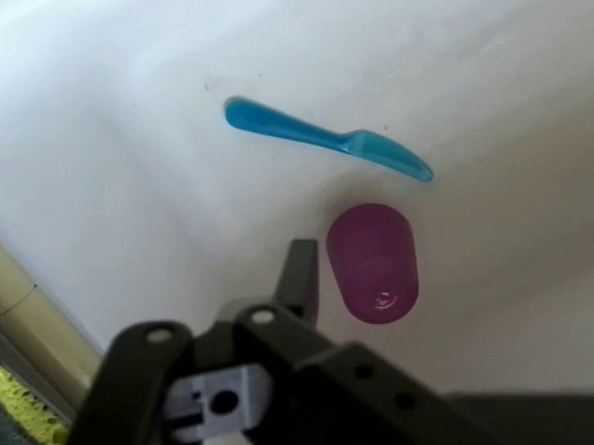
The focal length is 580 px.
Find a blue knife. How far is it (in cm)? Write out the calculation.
Location: (326, 138)
Edge pixels: (224, 107), (428, 165)
Apparent span = sqrt((428 - 224)**2 + (165 - 107)**2) = 212 px
Real span ~ 17.1 cm
Depth = focal length * real span / apparent span = 580 * 17.1 / 212 = 46.8 cm
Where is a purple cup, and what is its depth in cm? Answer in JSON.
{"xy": [374, 265], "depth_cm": 43.8}
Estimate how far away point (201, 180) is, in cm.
46.5
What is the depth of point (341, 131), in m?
0.47
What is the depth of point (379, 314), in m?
0.44
